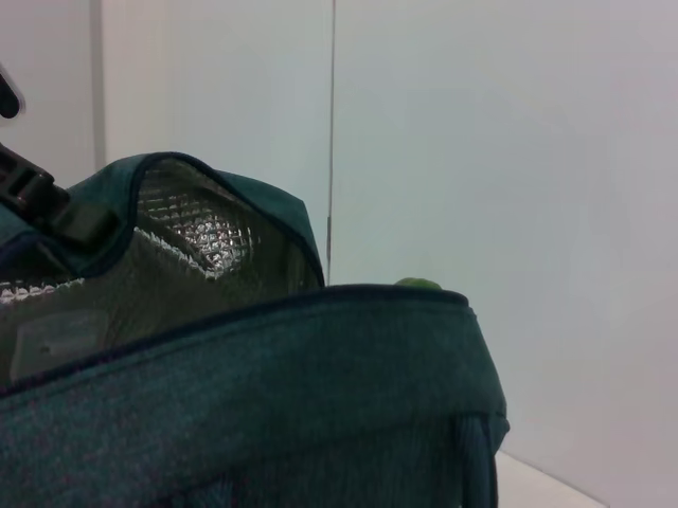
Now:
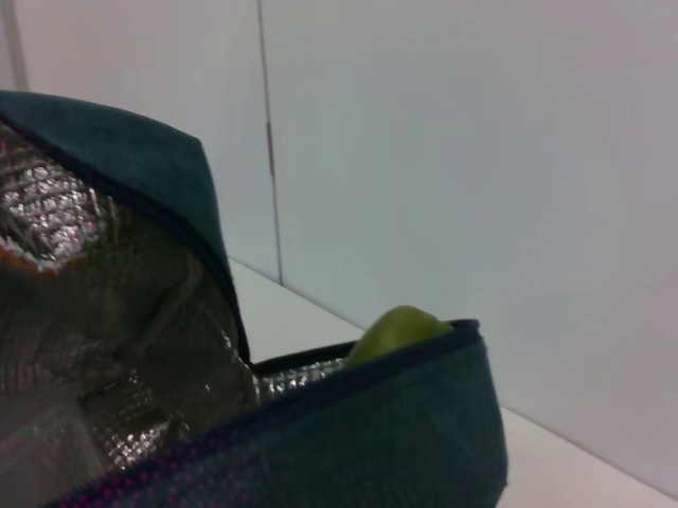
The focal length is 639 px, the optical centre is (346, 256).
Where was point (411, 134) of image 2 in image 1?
[446, 227]
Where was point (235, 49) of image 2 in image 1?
[306, 157]
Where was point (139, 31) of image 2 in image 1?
[224, 140]
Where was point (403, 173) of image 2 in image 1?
[438, 257]
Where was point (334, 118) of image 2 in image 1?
[384, 212]
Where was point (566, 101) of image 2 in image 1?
[566, 204]
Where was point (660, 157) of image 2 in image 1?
[636, 247]
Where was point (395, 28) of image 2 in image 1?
[438, 146]
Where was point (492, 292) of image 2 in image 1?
[507, 358]
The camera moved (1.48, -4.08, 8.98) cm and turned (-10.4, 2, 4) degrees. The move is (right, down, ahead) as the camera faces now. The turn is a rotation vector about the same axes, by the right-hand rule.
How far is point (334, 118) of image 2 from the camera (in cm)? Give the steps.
Same point in image 1: (384, 212)
Lens distortion: small
With the camera's turn undone = (384, 212) rotated by (10.4, -2, -4) degrees = (355, 91)
Disparity in y = 91 − 118 = -27 px
Pixels from centre = 91 − 256 = -165 px
Depth = (focal length × move down − pixels from centre × move ahead) / disparity = (639 × (-4.08) − (-165) × 8.98) / (-27) = (-2607.12 − (-1481.7)) / (-27) = -1125.42 / (-27) = 41.7 cm
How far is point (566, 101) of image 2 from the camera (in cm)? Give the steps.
Same point in image 1: (566, 204)
Lens distortion: small
With the camera's turn undone = (566, 204) rotated by (10.4, -2, -4) degrees = (540, 70)
Disparity in y = 70 − 101 = -31 px
Pixels from centre = 70 − 256 = -186 px
Depth = (focal length × move down − pixels from centre × move ahead) / disparity = (639 × (-4.08) − (-186) × 8.98) / (-31) = (-2607.12 − (-1670.28)) / (-31) = -936.84 / (-31) = 30.2 cm
